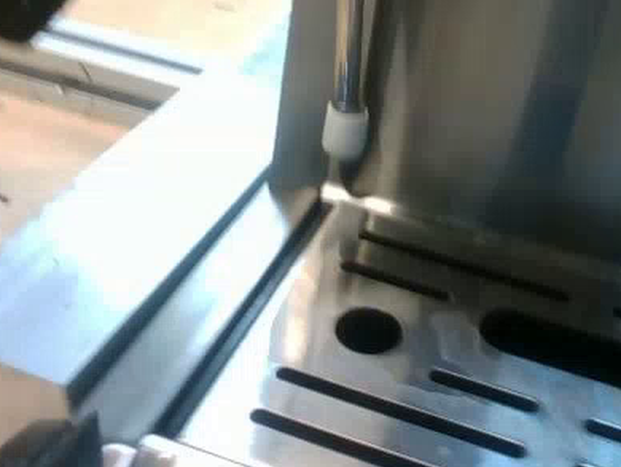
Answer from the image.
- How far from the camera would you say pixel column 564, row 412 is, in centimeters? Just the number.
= 24.7
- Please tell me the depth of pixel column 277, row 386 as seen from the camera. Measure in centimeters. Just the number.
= 24.9
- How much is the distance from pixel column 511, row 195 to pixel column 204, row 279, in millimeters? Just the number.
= 96
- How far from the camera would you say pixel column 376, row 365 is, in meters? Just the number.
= 0.256
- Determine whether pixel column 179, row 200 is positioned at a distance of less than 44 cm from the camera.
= Yes
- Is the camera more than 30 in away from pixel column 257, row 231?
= No
